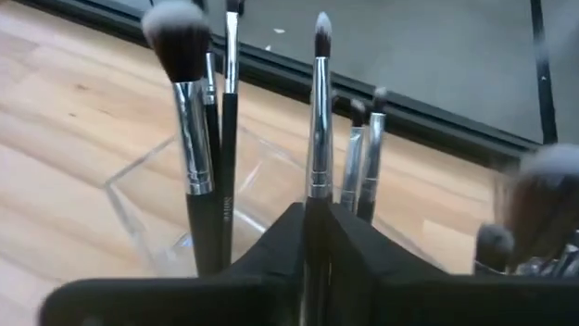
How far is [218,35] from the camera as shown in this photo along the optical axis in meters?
0.273

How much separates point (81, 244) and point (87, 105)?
0.372 ft

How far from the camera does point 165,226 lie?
7.24 inches

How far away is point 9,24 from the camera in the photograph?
27.1cm

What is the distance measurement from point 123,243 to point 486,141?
0.857 ft

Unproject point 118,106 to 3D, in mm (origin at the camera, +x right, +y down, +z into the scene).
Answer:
(-133, -43, 232)

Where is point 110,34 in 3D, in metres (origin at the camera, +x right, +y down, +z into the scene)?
(-0.166, -0.119, 0.277)

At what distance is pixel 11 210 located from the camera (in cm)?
18.0

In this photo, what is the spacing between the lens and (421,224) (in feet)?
0.663

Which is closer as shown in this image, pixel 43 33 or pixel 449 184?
pixel 449 184

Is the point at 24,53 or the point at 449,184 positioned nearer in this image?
the point at 449,184

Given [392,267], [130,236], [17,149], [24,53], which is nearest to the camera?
[392,267]

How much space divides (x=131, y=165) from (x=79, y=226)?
48 millimetres

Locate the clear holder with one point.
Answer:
[153, 205]

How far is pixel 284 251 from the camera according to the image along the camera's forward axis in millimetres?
68

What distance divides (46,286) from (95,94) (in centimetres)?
14.4

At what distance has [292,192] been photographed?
20.5 centimetres

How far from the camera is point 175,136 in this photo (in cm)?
22.2
